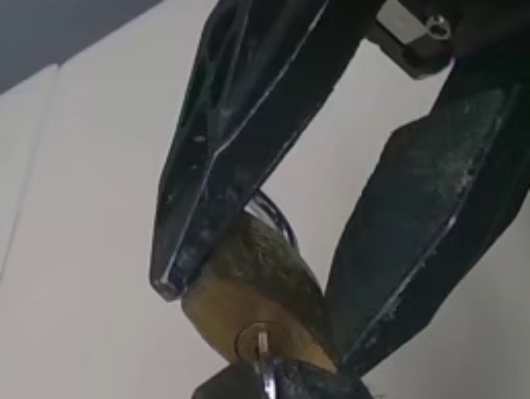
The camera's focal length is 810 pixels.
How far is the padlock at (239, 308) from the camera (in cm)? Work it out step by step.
True size ≈ 1.8 cm
Endpoints: (198, 330), (311, 273)
Apparent size = √((311 - 198)² + (330 - 273)²) = 127 px
Depth = focal length · true size / apparent size = 810 · 1.8 / 127 = 11.5 cm
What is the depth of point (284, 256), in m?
0.112
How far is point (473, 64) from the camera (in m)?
0.131
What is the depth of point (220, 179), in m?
0.104
